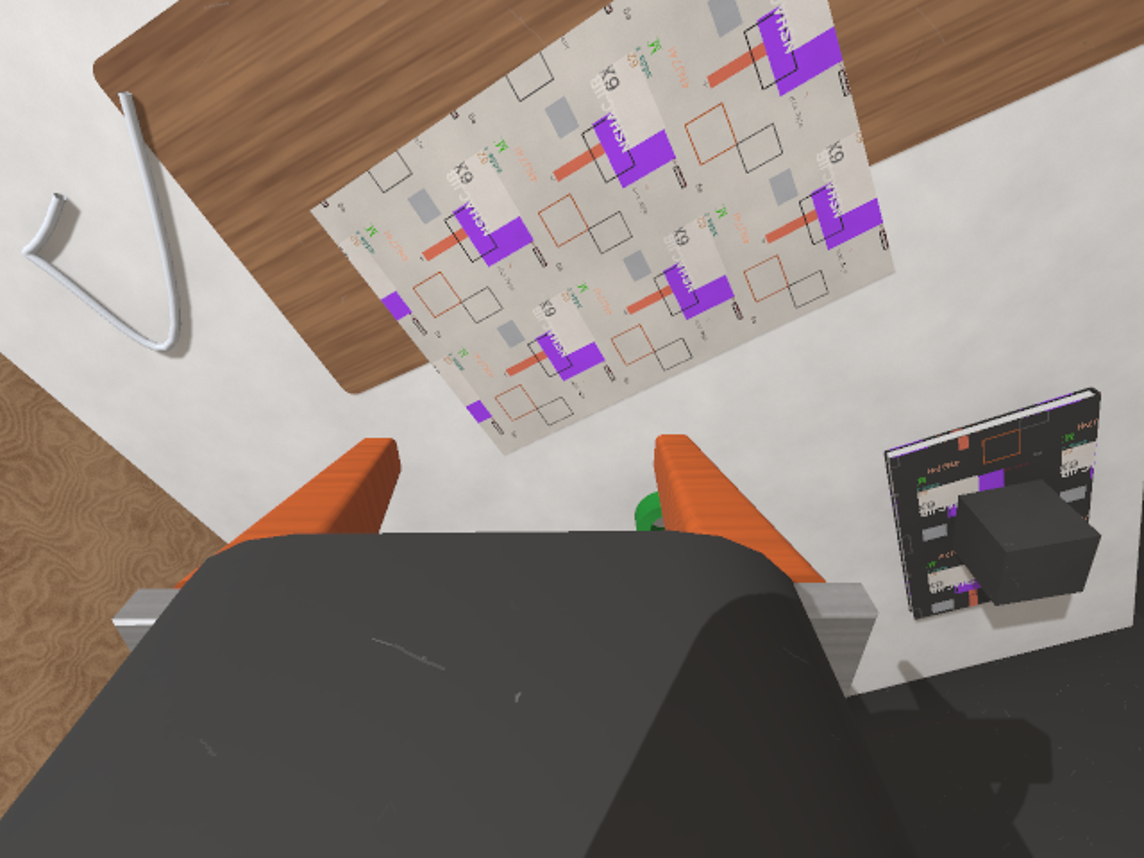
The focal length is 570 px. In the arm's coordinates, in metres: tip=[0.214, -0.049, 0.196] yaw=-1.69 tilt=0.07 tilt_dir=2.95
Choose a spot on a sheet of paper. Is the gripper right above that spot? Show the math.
Sheet of paper: at (621, 208)
Where the gripper would land: (555, 190)
Error right in the picture ≈ 0.039 m
Error up in the picture ≈ -0.010 m
Picture right, in the arm's axes = (cos(yaw), sin(yaw)) = (cos(-1.69), sin(-1.69)) = (-0.119, -0.993)
Picture up, in the arm's axes = (-sin(yaw), cos(yaw)) = (0.993, -0.119)
Move = error right × picture right + error up × picture up = 0.039 × (-0.119, -0.993) + (-0.010) × (0.993, -0.119) = (-0.015, -0.038) m
Target = tip + move = (0.214, -0.049) + (-0.015, -0.038) = (0.199, -0.087) m
Distance to move = √((-0.015)² + (-0.038)²) = 0.041 m
Lined up (within 0.02 m)? 0.041 ≥ 0.02, so no
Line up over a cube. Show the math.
Cube: at (1023, 542)
Where the gripper would land: (555, 190)
Error right in the picture ≈ 0.329 m
Error up in the picture ≈ -0.226 m
Picture right, in the arm's axes = (cos(yaw), sin(yaw)) = (cos(-1.69), sin(-1.69)) = (-0.119, -0.993)
Picture up, in the arm's axes = (-sin(yaw), cos(yaw)) = (0.993, -0.119)
Move = error right × picture right + error up × picture up = 0.329 × (-0.119, -0.993) + (-0.226) × (0.993, -0.119) = (-0.264, -0.300) m
Target = tip + move = (0.214, -0.049) + (-0.264, -0.300) = (-0.050, -0.349) m
Distance to move = √((-0.264)² + (-0.300)²) = 0.400 m
Already lined up (within 0.02 m)? 0.400 ≥ 0.02, so no
